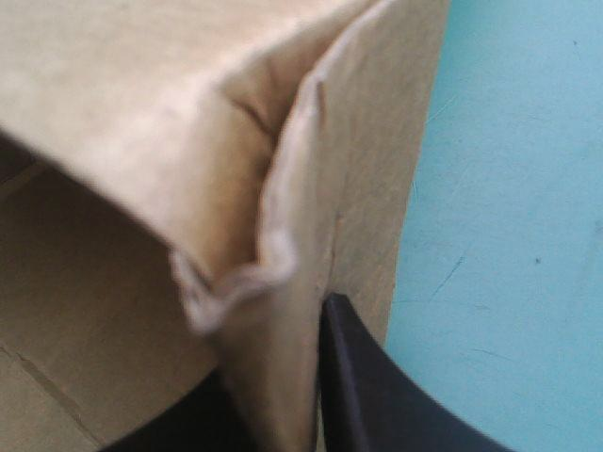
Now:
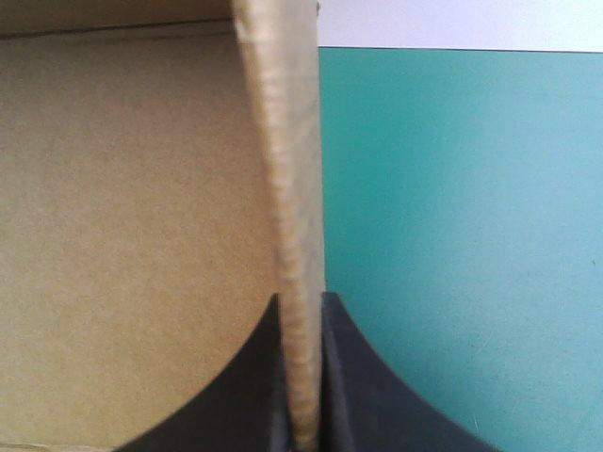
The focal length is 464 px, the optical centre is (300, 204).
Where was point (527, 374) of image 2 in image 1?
[506, 135]
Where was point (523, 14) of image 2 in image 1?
out of view
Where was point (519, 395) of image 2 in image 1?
[493, 156]
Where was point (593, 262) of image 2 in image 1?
[597, 35]
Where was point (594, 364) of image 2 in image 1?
[594, 126]
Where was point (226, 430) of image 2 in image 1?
on the gripper
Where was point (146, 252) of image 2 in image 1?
out of view
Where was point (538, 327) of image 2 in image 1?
[525, 92]
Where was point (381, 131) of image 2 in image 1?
out of view
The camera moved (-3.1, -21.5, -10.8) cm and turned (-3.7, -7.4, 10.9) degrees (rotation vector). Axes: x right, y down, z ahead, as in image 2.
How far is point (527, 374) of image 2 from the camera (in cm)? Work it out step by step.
Same point in image 1: (506, 135)
Lens distortion: small
Without the rotation = (506, 135) rotated by (3.7, 7.4, -10.9) degrees = (564, 51)
Shift in y = 51 - 374 = -323 px
Pixels from centre = 51 - 204 = -153 px
Depth = (focal length * move down - pixels from centre * move ahead) / shift = (464 * (-21.5) - (-153) * (-10.8)) / (-323) = (-9976 - 1652.4) / (-323) = -11628.4 / (-323) = 36.0 cm
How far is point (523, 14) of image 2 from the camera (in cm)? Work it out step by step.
Same point in image 1: out of view, so can't triangulate
Depth by eye: about 51.9 cm
